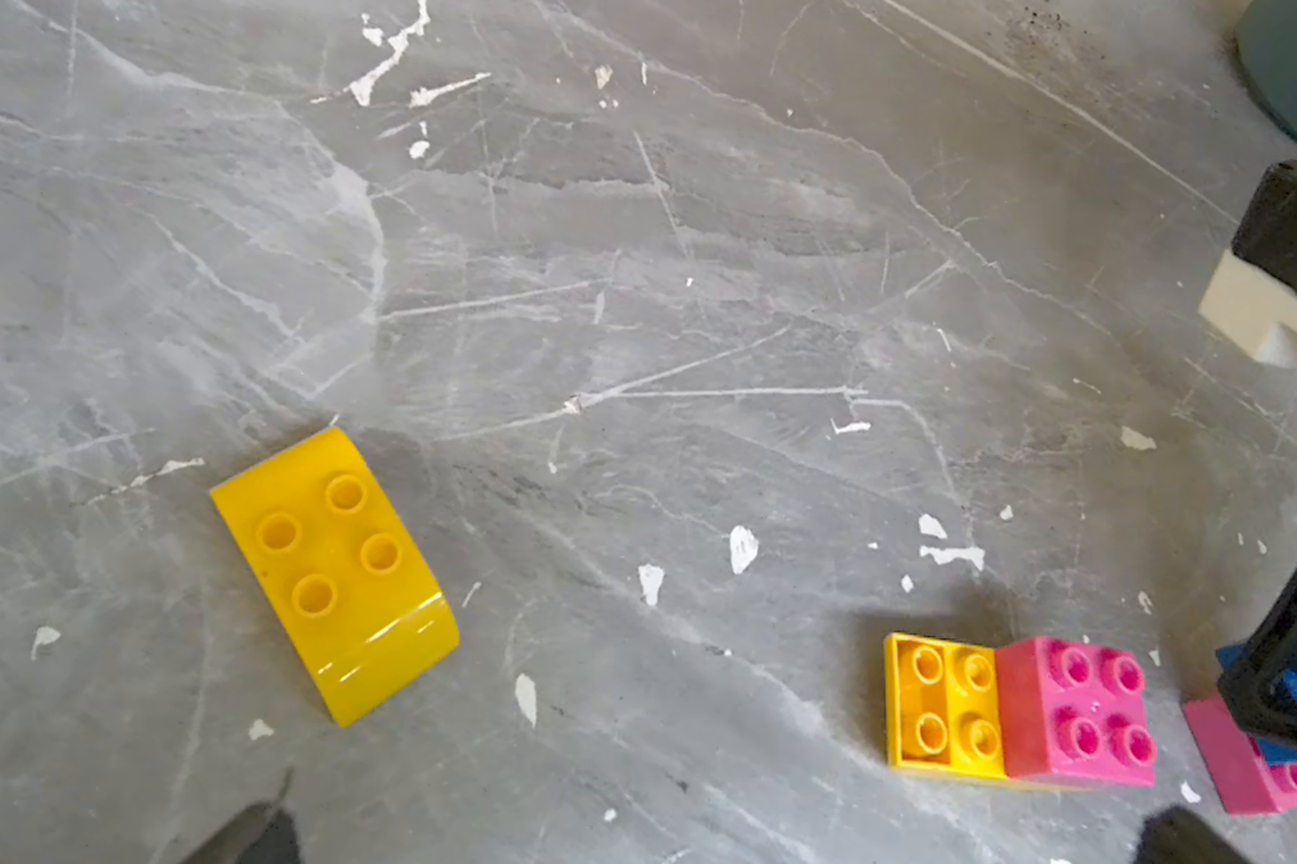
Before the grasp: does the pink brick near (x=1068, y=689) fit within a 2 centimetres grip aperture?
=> nope
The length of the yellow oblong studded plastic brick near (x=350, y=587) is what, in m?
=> I make the yellow oblong studded plastic brick near (x=350, y=587) about 0.06 metres.
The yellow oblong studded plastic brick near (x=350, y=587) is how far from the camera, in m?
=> Maybe 0.20 metres.
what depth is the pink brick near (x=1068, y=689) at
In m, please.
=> 0.22 metres or so.
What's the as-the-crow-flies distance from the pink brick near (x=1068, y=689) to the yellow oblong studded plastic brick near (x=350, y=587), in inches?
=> Roughly 7 inches in a straight line.
